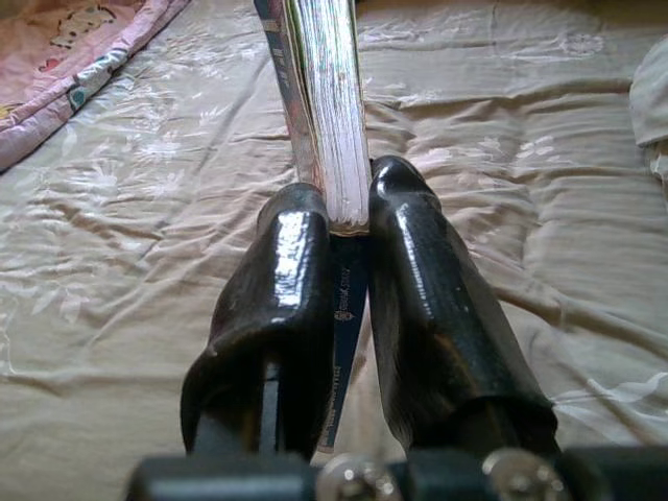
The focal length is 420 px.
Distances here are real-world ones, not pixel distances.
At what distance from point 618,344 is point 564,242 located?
0.116 m

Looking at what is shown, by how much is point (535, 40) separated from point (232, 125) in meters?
0.509

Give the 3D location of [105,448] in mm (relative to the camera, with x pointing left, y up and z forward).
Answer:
(186, -165, 342)

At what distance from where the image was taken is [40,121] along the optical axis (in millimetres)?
726

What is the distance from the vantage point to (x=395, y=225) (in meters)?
0.069

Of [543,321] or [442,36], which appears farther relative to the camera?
[442,36]

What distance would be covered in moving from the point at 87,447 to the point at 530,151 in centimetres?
55.1

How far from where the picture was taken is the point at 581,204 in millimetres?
432

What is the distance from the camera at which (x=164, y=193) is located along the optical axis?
1.871 ft

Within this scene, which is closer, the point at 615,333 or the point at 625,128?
the point at 615,333

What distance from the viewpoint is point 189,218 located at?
52.3cm

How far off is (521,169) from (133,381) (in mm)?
470

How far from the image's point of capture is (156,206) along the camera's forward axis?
0.555 m

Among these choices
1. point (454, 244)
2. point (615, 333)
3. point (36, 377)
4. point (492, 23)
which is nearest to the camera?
point (454, 244)

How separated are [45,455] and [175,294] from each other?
0.171 meters

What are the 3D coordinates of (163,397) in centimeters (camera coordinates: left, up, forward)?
(14.7, -13.0, 36.4)

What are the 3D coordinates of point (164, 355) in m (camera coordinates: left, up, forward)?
(0.158, -0.101, 0.393)

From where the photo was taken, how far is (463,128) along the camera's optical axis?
0.557 metres

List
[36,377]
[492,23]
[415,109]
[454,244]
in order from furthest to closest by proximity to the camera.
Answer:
[492,23] → [415,109] → [36,377] → [454,244]

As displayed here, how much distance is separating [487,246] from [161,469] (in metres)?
0.404

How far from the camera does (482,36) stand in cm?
70.5

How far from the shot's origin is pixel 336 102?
0.083 metres
